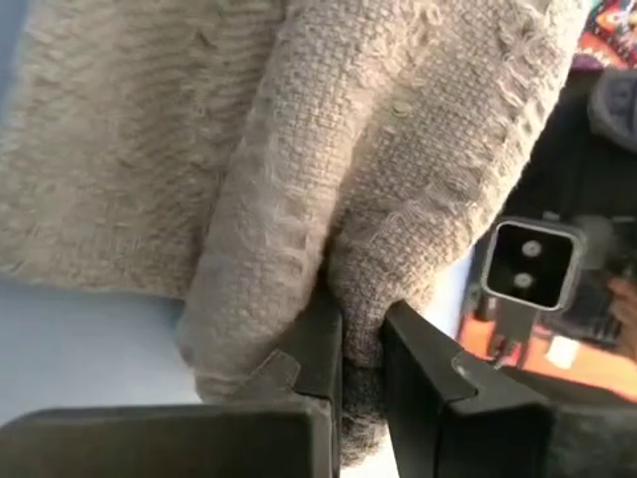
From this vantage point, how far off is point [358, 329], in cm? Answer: Around 9.1 centimeters.
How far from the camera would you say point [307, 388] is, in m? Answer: Around 0.062 meters.
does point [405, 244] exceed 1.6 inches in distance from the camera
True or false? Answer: True.
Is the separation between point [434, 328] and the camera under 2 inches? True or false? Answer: False.
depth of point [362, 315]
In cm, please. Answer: Around 9.1 centimeters.
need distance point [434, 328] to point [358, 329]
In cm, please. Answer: Around 1.6 centimeters.
